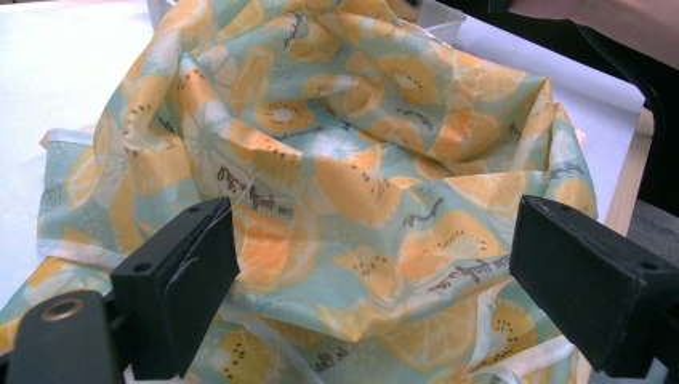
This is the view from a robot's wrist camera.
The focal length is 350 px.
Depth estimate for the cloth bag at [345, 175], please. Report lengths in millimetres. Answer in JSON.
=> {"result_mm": 96}
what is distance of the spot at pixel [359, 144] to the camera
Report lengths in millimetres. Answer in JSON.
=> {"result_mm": 253}
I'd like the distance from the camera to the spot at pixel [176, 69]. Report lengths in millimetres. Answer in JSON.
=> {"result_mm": 119}
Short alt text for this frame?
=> Crumpled fruit-print fabric between gripper fingers
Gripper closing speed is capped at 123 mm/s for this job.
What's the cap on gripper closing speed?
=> The gripper closing speed is capped at 123 mm/s.
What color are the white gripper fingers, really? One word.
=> Black
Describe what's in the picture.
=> A crumpled piece of thin teal cloth printed with yellow and orange fruit slices lies on a white surface, with two black gripper fingers reaching in from the left and right.
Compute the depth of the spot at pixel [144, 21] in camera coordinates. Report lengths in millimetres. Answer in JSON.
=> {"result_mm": 361}
